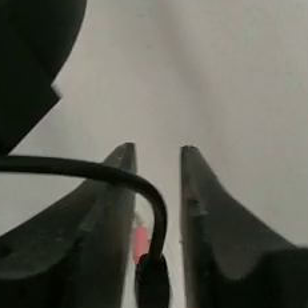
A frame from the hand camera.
How far apart are the spot at pixel x=126, y=3 and the spot at pixel x=173, y=143 in real space, point to point, in inches?
Answer: 4.2 inches
For the log: distance between the spot at pixel x=273, y=26 and the spot at pixel x=194, y=16, in inches?
Answer: 2.3 inches
Determine whether the spot at pixel x=194, y=16 is positioned at a distance of less than 10 inches from the camera.
Answer: No
distance camera the spot at pixel x=177, y=140
Answer in inches.
Answer: 13.7 inches
